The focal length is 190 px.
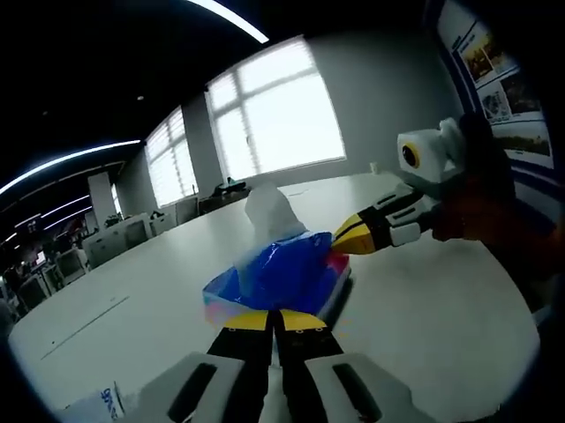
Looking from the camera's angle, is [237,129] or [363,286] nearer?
[363,286]

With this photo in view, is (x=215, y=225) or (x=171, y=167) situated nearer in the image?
(x=215, y=225)

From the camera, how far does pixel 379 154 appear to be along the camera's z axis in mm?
1713

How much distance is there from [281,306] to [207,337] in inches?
4.04

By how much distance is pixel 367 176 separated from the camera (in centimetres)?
109.7

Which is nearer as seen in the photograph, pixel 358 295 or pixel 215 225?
pixel 358 295

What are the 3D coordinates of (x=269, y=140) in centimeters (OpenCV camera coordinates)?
(-14.0, -107.5, 231.1)

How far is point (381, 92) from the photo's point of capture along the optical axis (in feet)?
4.74

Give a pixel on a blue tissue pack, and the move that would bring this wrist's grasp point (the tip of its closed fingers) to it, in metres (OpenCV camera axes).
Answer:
(277, 276), offset (0.001, -0.010, 0.012)

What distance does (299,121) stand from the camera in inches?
80.79

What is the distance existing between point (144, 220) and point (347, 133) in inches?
79.89

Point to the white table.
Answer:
(424, 308)

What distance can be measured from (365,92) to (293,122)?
963mm

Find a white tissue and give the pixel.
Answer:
[269, 211]

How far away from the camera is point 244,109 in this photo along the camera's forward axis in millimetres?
2309

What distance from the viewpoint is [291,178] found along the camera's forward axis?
228.6 centimetres

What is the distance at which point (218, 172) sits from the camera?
2747 mm

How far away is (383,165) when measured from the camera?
1725mm

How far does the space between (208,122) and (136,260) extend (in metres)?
2.78

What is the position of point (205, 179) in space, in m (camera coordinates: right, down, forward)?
(-1.265, -0.716, 2.925)
